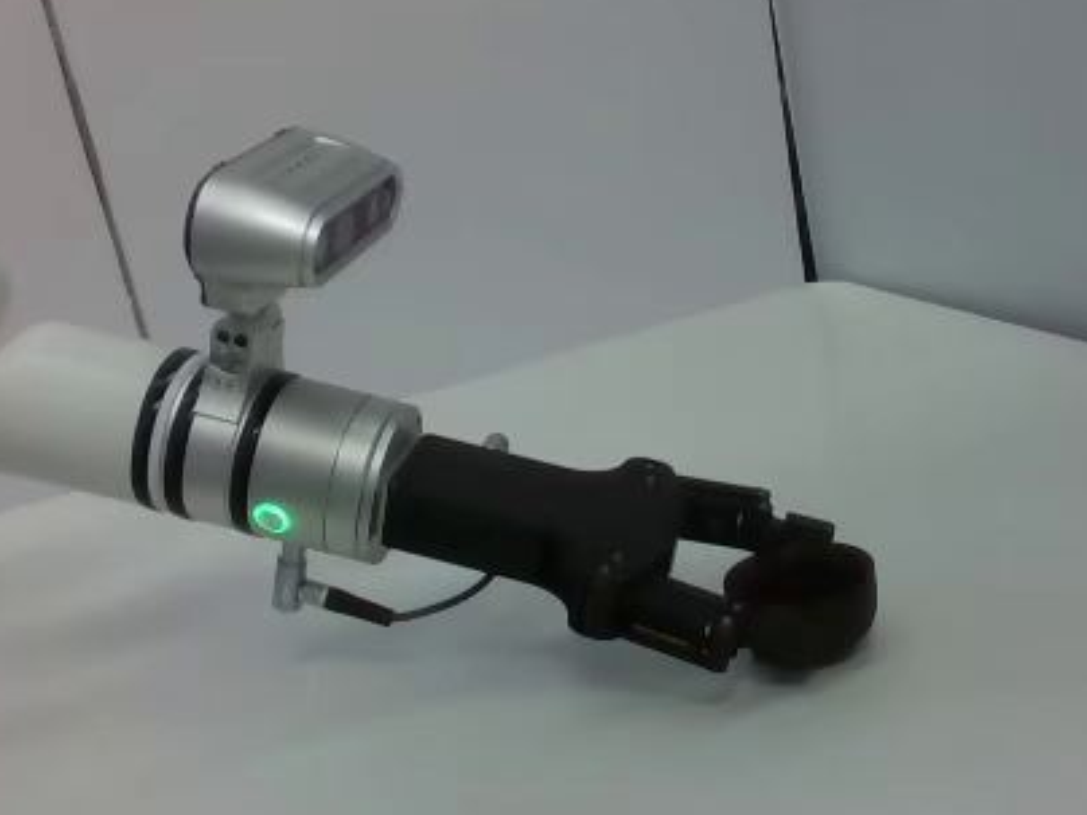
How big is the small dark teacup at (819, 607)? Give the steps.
True size ≈ 4.7 cm
Endpoints: (735, 607), (875, 607)
Size in pixels = 875 − 735 = 140 px
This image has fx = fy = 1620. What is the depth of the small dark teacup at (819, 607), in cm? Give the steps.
Depth = focal length × true size ÷ size in pixels = 1620 × 4.7 ÷ 140 = 54.4 cm
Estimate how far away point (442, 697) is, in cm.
57.0
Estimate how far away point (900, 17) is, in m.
0.881
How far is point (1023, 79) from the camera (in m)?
0.811
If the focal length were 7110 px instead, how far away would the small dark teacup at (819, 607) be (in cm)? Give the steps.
Depth = focal length × true size ÷ size in pixels = 7110 × 4.7 ÷ 140 = 238.7 cm
